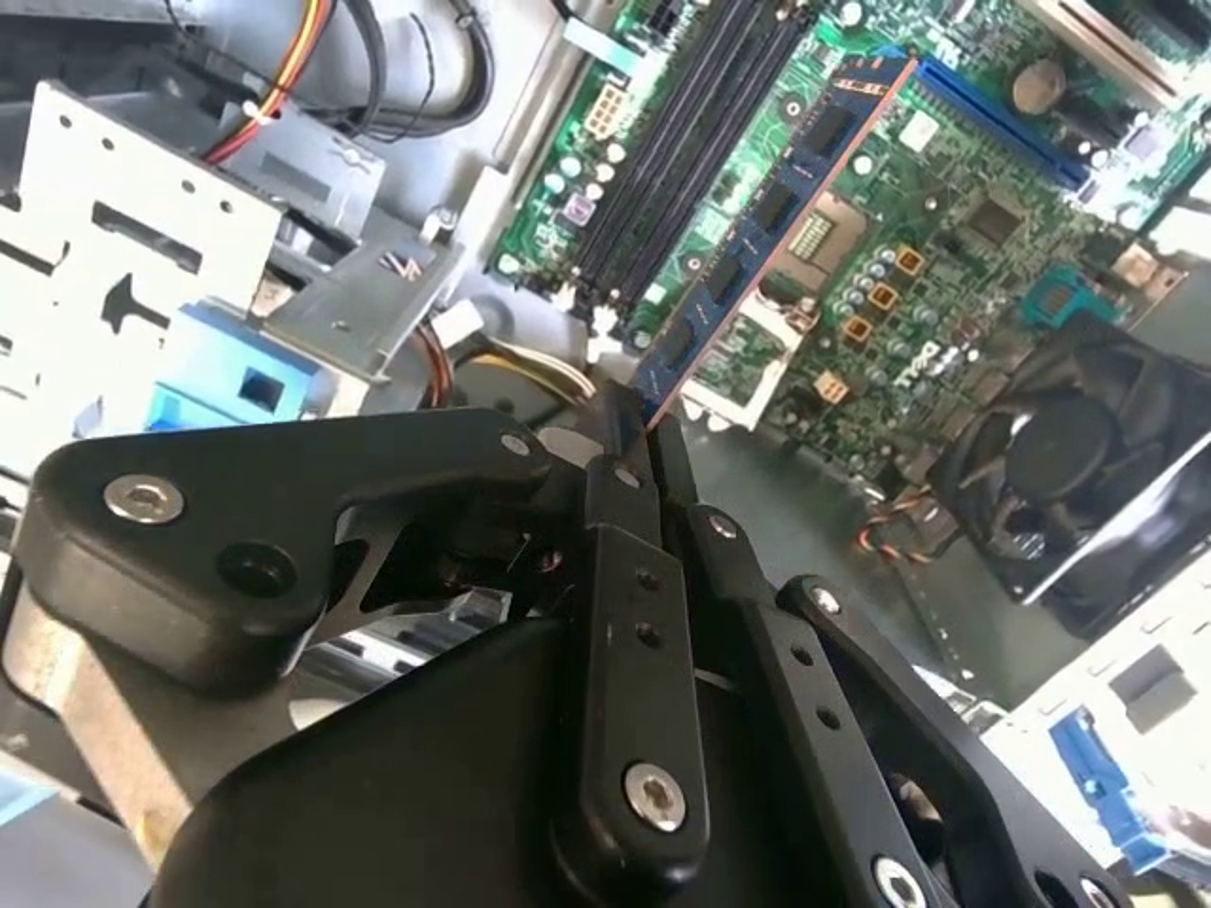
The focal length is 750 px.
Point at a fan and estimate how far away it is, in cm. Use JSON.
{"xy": [1088, 466], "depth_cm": 26.1}
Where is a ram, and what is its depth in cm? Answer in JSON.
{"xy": [765, 237], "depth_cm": 14.5}
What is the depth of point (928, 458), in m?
0.363
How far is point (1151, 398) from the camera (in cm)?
25.0
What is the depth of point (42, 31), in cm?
21.5
